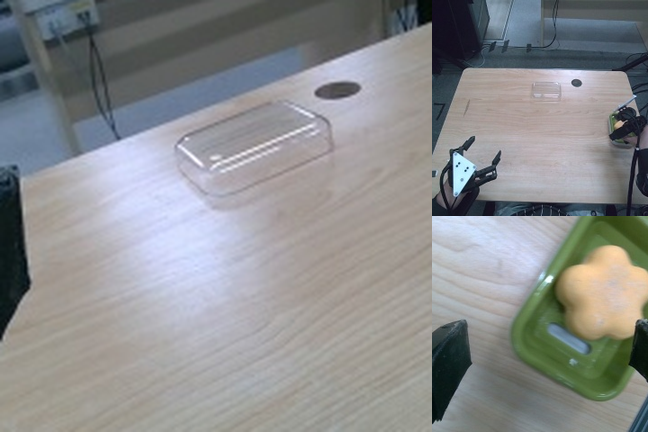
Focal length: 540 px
Of pixel column 106, row 186 and pixel column 123, row 426, the more distant from the viewpoint is pixel column 106, row 186.
Comparing pixel column 106, row 393 with pixel column 285, row 270, the object at greater depth is pixel column 285, row 270.
The distance between the lens and pixel column 371, row 193 is 43 cm.
For pixel column 218, row 376 versus pixel column 378, row 196, closer to the camera is pixel column 218, row 376.
A string stretched from pixel column 285, row 270 to pixel column 378, row 196 would measure 11 cm.
Straight-line distance, pixel column 106, row 186 to pixel column 106, row 393: 26 cm.
